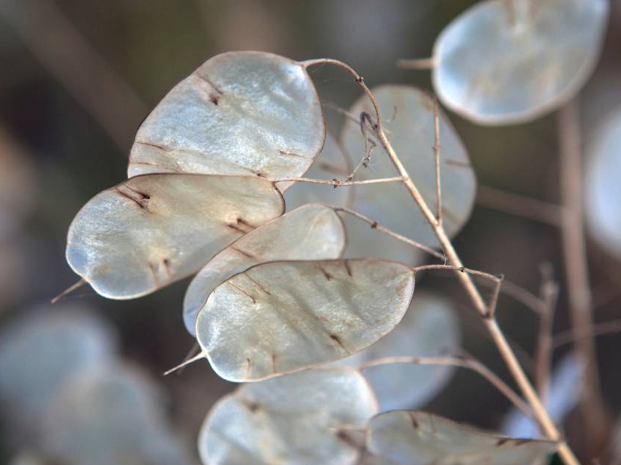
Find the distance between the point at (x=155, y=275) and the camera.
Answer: 214 mm
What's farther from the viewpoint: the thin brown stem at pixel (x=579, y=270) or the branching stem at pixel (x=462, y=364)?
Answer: the thin brown stem
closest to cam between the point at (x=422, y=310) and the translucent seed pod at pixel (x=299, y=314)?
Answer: the translucent seed pod at pixel (x=299, y=314)
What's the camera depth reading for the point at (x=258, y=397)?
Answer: 229 mm
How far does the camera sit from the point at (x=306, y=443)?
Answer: 231 mm
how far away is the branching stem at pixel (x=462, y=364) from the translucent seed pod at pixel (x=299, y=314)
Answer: 39 mm
